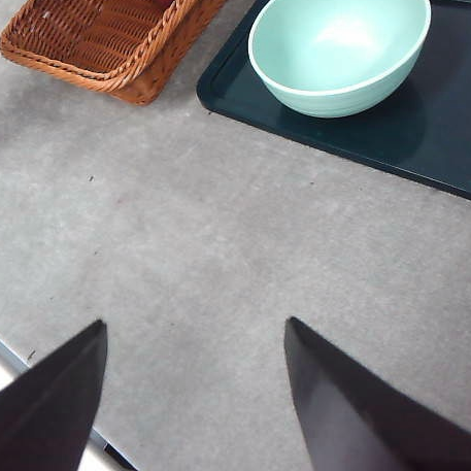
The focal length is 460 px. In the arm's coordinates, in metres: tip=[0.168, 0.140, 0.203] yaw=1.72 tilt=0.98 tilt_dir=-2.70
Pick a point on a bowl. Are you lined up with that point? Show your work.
Bowl: at (339, 40)
Going straight down, the gripper lands at: (318, 429)
Error right in the image ≈ 0.058 m
Error up in the image ≈ 0.280 m
Image right, in the arm's axes = (cos(yaw), sin(yaw)) = (cos(1.72), sin(1.72)) = (-0.149, 0.989)
Image up, in the arm's axes = (-sin(yaw), cos(yaw)) = (-0.989, -0.149)
Move = error right × image right + error up × image up = 0.058 × (-0.149, 0.989) + 0.280 × (-0.989, -0.149) = (-0.286, 0.016) m
New position = tip + move = (0.168, 0.140) + (-0.286, 0.016) = (-0.118, 0.156) m
Length of the move = √((-0.286)² + 0.016²) = 0.286 m
Lined up (within 0.02 m)? 0.286 ≥ 0.02, so no
